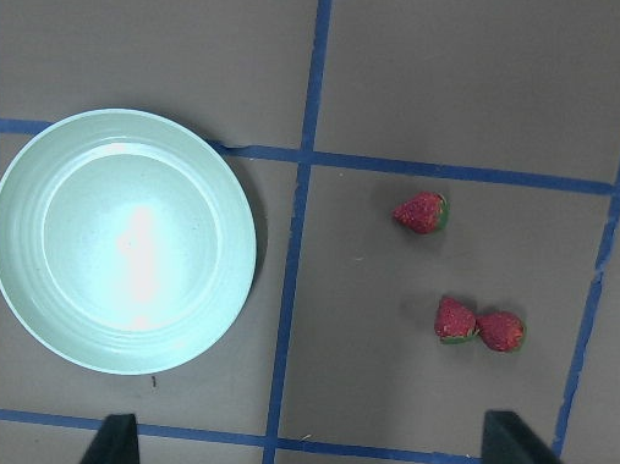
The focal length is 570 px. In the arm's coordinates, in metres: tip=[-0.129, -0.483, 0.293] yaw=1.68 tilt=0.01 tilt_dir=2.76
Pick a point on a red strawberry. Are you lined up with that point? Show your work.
Red strawberry: pixel (424, 214)
Where the gripper would land: (289, 261)
Gap right in the picture: about 0.097 m
Gap up in the picture: about 0.038 m
Picture right, in the arm's axes = (cos(yaw), sin(yaw)) = (cos(1.68), sin(1.68)) = (-0.109, 0.994)
Picture up, in the arm's axes = (-sin(yaw), cos(yaw)) = (-0.994, -0.109)
Move = gap right * picture right + gap up * picture up = 0.097 * (-0.109, 0.994) + 0.038 * (-0.994, -0.109) = (-0.048, 0.092) m
Goal = tip + move = (-0.129, -0.483) + (-0.048, 0.092) = (-0.177, -0.391) m
Length of the move = sqrt((-0.048)^2 + 0.092^2) = 0.104 m
Lined up (within 0.02 m)? 0.104 >= 0.02, so no
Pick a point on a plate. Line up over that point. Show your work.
Plate: pixel (124, 230)
Where the gripper would land: (289, 261)
Gap right in the picture: about -0.127 m
Gap up in the picture: about 0.028 m
Picture right, in the arm's axes = (cos(yaw), sin(yaw)) = (cos(1.68), sin(1.68)) = (-0.109, 0.994)
Picture up, in the arm's axes = (-sin(yaw), cos(yaw)) = (-0.994, -0.109)
Move = gap right * picture right + gap up * picture up = -0.127 * (-0.109, 0.994) + 0.028 * (-0.994, -0.109) = (-0.014, -0.129) m
Goal = tip + move = (-0.129, -0.483) + (-0.014, -0.129) = (-0.143, -0.612) m
Length of the move = sqrt((-0.014)^2 + (-0.129)^2) = 0.130 m
Already lined up (within 0.02 m)? 0.130 >= 0.02, so no
